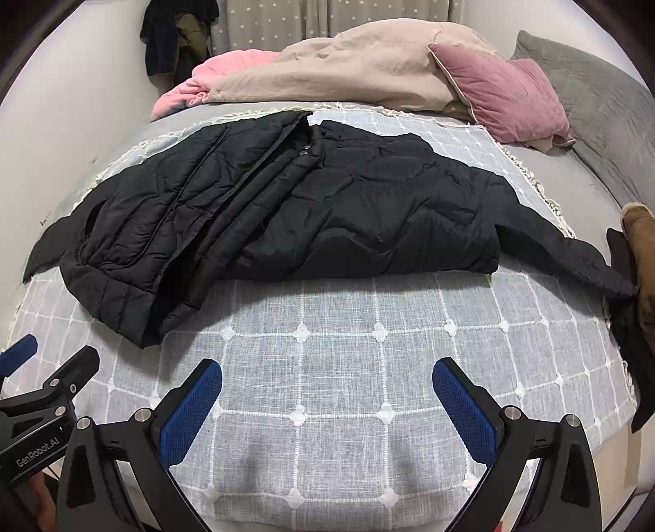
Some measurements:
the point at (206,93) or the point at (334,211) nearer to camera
point at (334,211)
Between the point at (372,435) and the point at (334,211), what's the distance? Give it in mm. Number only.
187
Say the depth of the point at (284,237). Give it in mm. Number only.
205
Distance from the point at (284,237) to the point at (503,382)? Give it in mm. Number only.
238
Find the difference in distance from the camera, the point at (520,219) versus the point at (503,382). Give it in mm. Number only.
62
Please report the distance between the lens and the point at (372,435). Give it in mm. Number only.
166
